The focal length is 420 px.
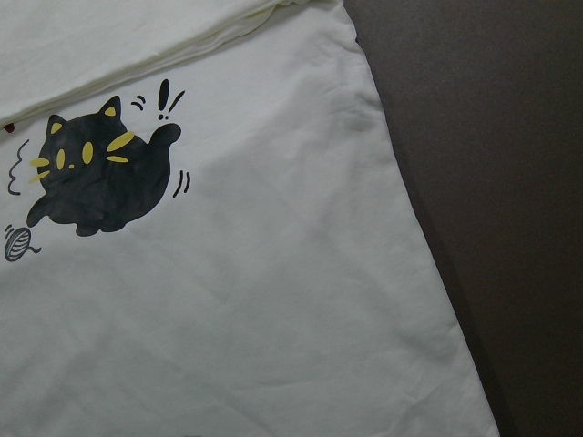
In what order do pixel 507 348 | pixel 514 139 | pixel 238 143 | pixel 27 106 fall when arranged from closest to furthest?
pixel 507 348
pixel 514 139
pixel 238 143
pixel 27 106

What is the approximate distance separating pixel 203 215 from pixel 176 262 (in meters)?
0.040

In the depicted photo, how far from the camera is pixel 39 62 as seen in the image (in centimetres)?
39.6

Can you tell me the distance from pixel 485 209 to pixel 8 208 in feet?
1.269

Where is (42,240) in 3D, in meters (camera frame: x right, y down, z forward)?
(-0.210, 0.020, 0.352)

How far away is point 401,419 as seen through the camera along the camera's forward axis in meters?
0.243

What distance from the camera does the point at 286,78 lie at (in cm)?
31.3

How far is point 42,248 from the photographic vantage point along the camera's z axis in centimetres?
35.0

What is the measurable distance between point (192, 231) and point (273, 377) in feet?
0.386

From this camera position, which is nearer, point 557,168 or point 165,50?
point 557,168

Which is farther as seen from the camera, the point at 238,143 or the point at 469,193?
the point at 238,143

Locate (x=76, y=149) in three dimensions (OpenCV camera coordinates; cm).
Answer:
(-18.5, -5.8, 36.1)

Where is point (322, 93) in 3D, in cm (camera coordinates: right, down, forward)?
(2.2, -8.8, 30.1)

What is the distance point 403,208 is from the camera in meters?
0.266

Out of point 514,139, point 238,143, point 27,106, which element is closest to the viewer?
point 514,139

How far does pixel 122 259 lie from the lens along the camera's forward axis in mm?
324

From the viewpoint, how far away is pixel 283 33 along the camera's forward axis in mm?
322

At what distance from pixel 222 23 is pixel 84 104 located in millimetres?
142

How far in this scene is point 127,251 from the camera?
0.324m

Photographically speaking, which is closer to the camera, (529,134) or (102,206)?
(529,134)

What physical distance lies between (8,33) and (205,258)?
33.4cm

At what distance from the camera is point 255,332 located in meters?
0.281

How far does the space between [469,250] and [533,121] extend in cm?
8.7
